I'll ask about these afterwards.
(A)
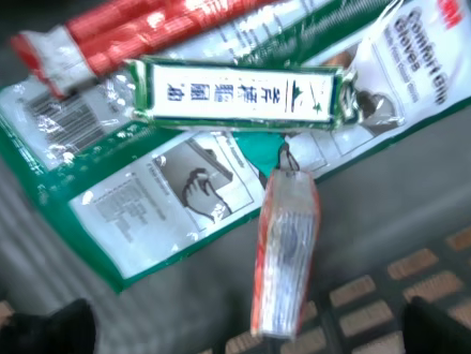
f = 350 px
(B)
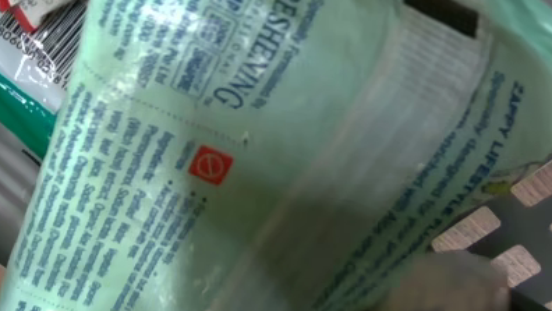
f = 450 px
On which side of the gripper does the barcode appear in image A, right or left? left
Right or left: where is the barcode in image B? left
